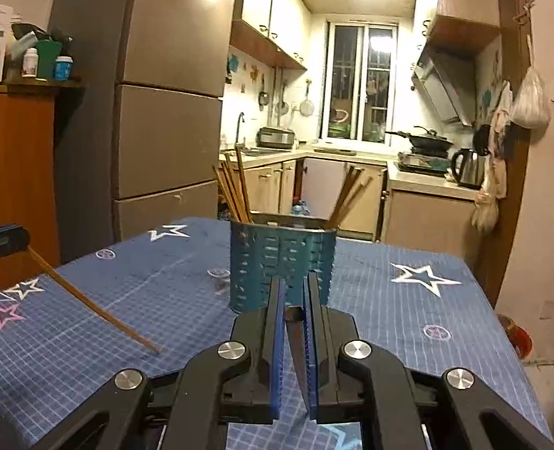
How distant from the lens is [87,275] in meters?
0.541

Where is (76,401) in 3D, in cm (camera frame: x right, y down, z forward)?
(-20.5, 18.4, 26.5)

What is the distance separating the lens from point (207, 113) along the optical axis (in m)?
1.259

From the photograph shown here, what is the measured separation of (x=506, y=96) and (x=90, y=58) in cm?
165.0

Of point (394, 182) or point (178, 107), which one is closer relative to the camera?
point (178, 107)

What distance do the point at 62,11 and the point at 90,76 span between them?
43.3cm

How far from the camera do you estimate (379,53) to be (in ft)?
10.468

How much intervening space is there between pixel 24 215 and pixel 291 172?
85.40 inches

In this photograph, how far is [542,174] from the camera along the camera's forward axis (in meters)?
1.079

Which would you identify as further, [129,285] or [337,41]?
[337,41]

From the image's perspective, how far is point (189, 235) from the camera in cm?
82.4

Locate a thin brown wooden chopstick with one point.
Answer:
[91, 304]

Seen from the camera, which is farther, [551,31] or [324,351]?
[551,31]

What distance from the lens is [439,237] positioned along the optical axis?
155.9cm

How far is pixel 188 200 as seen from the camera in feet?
4.120

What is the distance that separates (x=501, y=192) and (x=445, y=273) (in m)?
0.854

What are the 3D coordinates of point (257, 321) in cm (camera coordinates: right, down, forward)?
(-0.6, 2.8, 9.6)

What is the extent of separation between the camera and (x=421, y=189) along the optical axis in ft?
5.032
